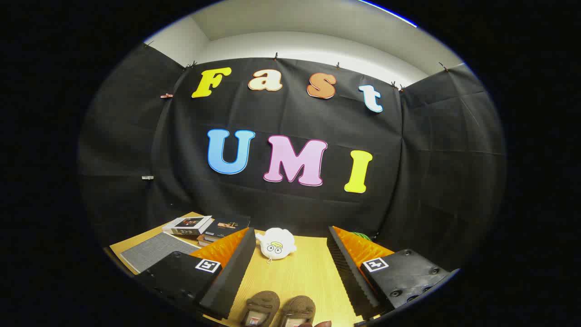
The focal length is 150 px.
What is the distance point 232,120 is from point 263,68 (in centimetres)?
52.3

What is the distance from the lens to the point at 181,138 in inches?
31.25

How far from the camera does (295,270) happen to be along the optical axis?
1.464ft

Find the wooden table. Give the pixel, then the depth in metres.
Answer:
(304, 272), 0.435 metres

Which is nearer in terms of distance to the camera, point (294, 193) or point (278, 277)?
point (278, 277)

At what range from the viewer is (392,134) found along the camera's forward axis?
3.010ft

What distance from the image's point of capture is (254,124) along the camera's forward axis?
0.854m

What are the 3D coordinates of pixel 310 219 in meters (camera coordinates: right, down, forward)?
(0.097, 0.360, 0.891)

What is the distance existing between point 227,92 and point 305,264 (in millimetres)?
1224

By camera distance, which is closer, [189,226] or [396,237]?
[189,226]

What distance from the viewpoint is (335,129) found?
2.911 ft

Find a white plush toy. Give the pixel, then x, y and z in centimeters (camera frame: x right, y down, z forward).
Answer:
(276, 243), at (-7.5, 34.1, 52.7)

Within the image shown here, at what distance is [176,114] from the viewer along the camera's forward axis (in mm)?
783

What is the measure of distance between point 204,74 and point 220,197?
1.130 meters

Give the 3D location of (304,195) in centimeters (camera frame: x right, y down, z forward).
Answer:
(5.7, 18.0, 88.6)

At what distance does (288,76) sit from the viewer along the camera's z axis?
0.854 meters

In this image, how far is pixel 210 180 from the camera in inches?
33.17

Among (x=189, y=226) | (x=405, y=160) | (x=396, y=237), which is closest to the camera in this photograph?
(x=189, y=226)

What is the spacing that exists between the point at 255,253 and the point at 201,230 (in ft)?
0.856
